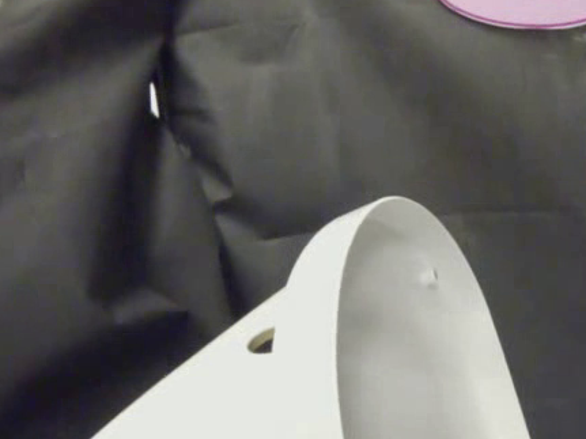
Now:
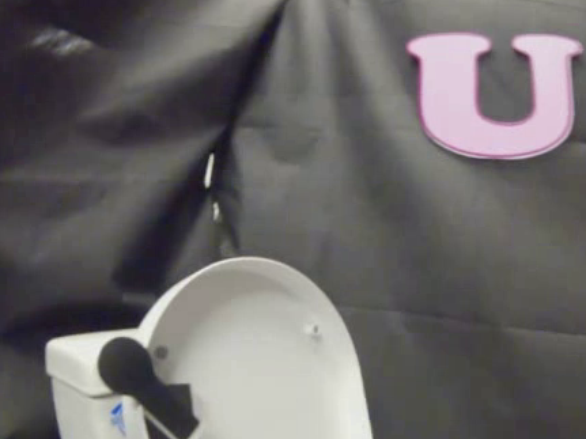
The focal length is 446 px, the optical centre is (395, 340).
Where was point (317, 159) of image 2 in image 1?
[302, 51]
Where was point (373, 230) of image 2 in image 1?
[407, 125]
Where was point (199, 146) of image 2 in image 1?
[134, 69]
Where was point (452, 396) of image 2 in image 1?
[538, 304]
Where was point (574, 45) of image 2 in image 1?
out of view
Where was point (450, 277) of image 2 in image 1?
[515, 171]
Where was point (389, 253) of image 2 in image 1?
[435, 151]
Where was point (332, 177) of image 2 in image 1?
[332, 68]
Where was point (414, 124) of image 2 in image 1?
out of view
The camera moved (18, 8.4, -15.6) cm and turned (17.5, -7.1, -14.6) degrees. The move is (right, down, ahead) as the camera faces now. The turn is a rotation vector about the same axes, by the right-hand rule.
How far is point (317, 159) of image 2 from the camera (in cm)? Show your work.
Same point in image 1: (302, 51)
Lens distortion: too large to triangulate
Estimated depth: about 73.6 cm
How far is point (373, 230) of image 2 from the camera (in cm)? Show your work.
Same point in image 1: (407, 125)
Lens distortion: too large to triangulate
Estimated depth: about 73.7 cm
